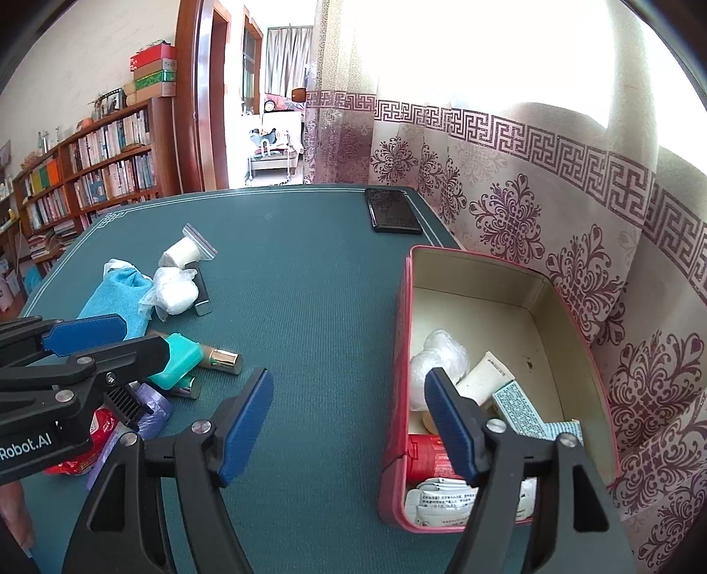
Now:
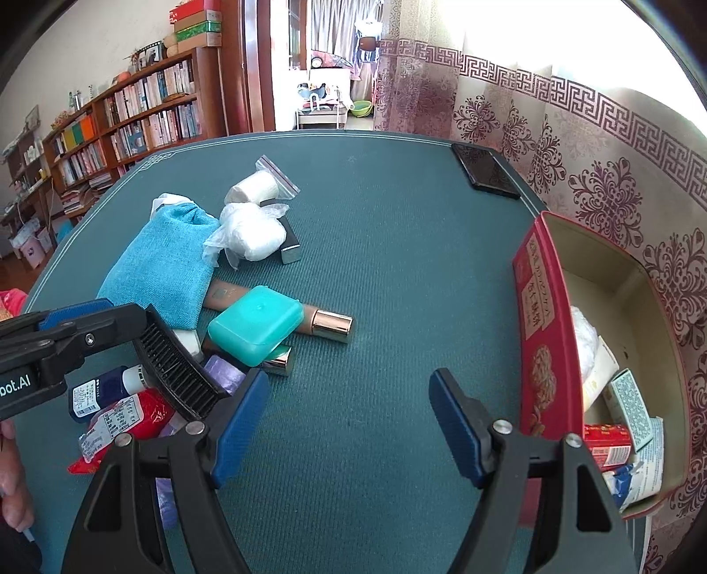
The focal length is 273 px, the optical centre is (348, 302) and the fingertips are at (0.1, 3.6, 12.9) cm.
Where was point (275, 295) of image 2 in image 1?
[183, 339]
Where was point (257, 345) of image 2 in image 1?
[168, 374]
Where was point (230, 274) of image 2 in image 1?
[160, 325]
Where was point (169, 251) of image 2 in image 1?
[115, 308]
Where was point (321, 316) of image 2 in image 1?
[215, 354]
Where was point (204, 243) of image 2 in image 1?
[139, 302]
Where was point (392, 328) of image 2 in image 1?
[274, 360]
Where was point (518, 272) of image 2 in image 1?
[396, 303]
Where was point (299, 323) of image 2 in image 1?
[200, 359]
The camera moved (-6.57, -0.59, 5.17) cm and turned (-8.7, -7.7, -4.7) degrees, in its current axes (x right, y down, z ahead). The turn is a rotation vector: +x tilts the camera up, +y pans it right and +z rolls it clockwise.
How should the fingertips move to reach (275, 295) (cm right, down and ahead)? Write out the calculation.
Same point in image 1: (183, 339)
Lens distortion: too large to triangulate
Depth by eye ≈ 16.2 cm
Right of the camera = (x - centre x) × depth / focal length = (275 - 348) × 16.2 / 273 = -4.3 cm
Down from the camera = (y - centre y) × depth / focal length = (295 - 302) × 16.2 / 273 = -0.4 cm
From the fingertips = (right, down, depth) - fingertips = (-4.3, -0.4, 16.2) - (0.1, 3.6, 12.9) = (-4.4, -4.0, 3.3) cm
Is that point where the fingertips would close? no
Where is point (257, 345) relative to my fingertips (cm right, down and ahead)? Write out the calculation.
Same point in image 1: (168, 374)
Lens distortion: too large to triangulate
Depth by eye ≈ 13.5 cm
Right of the camera ≈ -4.7 cm
Down from the camera ≈ 2.2 cm
From the fingertips = (right, down, depth) - fingertips = (-4.7, 2.2, 13.5) - (0.1, 3.6, 12.9) = (-4.8, -1.4, 0.6) cm
Is that point where the fingertips would close? maybe
